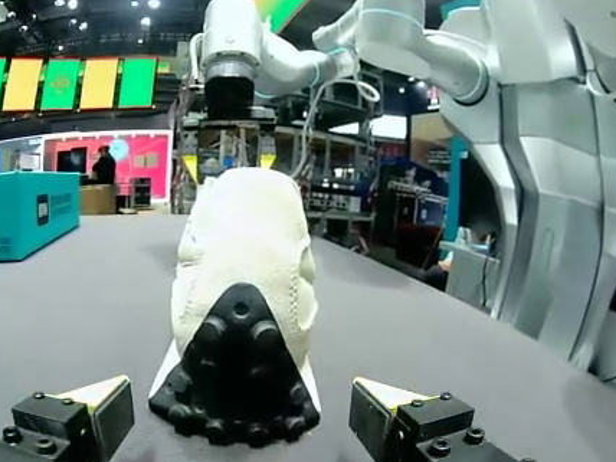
**Please compute the straight-line distance between point (177, 433) and point (125, 79).
(a) 2988 millimeters
(b) 11350 millimeters
(c) 5823 millimeters
(d) 22120 millimeters**
(c)

**Compute the depth of point (298, 425) in camera coordinates.
(a) 37 millimeters
(b) 122 millimeters
(c) 21 millimeters
(d) 67 millimeters**
(b)

**Which object lies further away from the lens, point (125, 79) or point (177, 433)?
(a) point (125, 79)
(b) point (177, 433)**
(a)

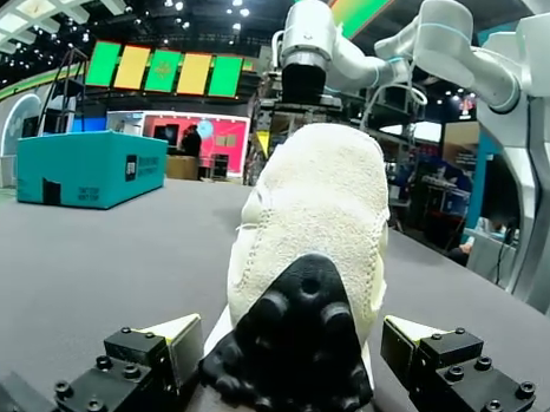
**Please compute the straight-line distance between point (478, 265) and point (176, 136).
(a) 5758 millimeters
(b) 3133 millimeters**
(a)

**Compute the depth of point (176, 136) in camera coordinates.
(a) 2692 millimeters
(b) 5258 millimeters**
(b)

**Which object lies further away from the lens, point (478, 265) or point (447, 387)?
(a) point (447, 387)
(b) point (478, 265)**
(b)

